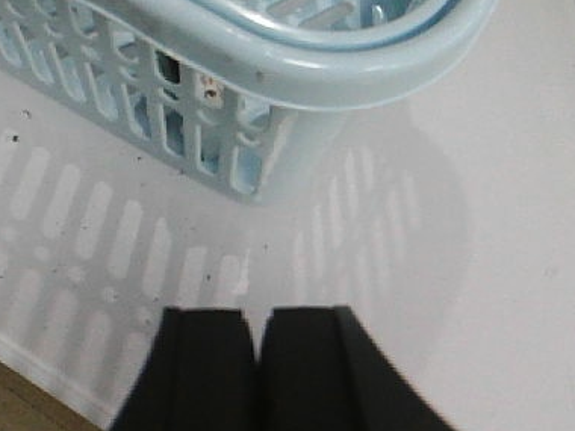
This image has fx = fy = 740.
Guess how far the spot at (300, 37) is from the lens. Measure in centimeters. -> about 20.8 centimeters
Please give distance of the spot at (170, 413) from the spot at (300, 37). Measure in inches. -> about 5.5 inches
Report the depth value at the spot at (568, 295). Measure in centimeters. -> about 39.7 centimeters
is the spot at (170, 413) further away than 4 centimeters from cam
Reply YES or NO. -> YES
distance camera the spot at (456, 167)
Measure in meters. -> about 0.415 meters
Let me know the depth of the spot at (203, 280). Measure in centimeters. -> about 37.2 centimeters
